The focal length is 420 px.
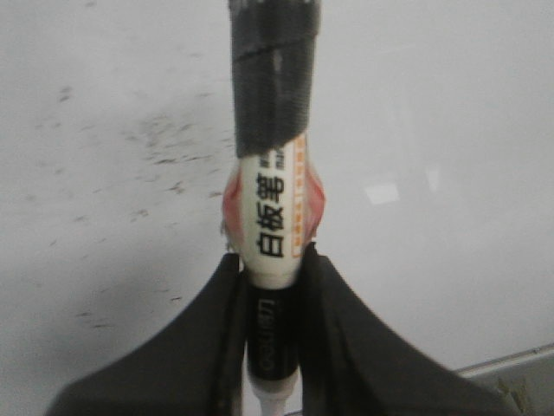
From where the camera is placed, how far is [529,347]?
0.372m

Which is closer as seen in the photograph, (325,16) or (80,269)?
(325,16)

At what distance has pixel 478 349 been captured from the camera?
357mm

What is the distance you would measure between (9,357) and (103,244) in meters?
0.104

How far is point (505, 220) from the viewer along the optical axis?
0.281 metres

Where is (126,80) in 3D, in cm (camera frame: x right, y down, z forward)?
(-6.5, -4.6, 18.3)

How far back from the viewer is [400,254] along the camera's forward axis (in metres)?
0.278

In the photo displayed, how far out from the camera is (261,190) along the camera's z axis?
0.095m

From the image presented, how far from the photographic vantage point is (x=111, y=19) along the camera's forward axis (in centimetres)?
17.0

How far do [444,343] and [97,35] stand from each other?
0.325 m

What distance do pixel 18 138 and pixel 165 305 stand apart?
0.416ft

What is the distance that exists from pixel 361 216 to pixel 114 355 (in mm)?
181

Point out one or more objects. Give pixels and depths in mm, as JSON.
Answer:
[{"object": "marker", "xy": [273, 209], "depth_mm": 97}]

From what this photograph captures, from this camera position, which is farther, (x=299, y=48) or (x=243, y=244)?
(x=243, y=244)

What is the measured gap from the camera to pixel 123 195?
21.1cm

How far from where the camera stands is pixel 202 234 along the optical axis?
0.236 meters

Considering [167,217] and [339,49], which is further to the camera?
[167,217]

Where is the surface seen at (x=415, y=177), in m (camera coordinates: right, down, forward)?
(0.080, -0.007, 0.248)
